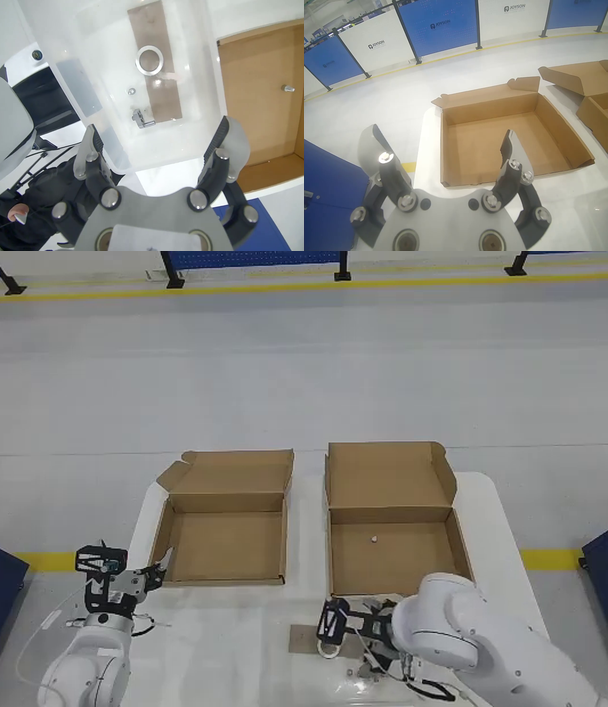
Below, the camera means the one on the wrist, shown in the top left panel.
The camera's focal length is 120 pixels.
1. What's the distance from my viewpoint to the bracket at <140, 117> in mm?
248 mm
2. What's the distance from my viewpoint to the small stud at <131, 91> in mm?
238 mm
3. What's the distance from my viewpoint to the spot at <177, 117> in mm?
266 mm
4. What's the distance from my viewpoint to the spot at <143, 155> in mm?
314 mm
